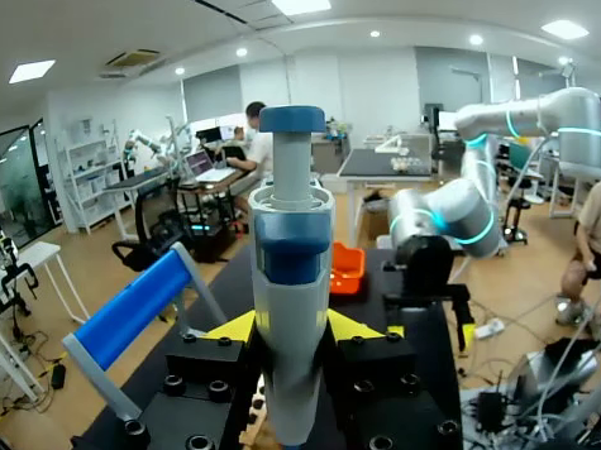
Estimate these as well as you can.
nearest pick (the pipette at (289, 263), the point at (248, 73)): The pipette at (289, 263)
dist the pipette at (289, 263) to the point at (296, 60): 562 centimeters
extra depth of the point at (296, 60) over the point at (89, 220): 115 centimeters
